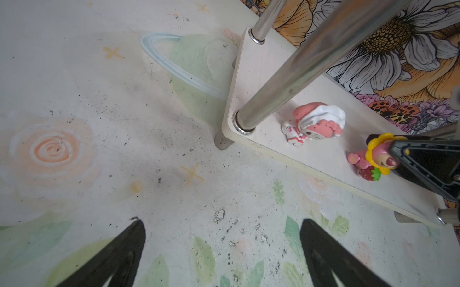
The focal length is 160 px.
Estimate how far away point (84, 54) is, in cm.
20.1
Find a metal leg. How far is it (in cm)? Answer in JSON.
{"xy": [345, 28], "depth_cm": 8.4}
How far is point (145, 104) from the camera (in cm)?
21.2
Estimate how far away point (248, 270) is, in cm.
19.5
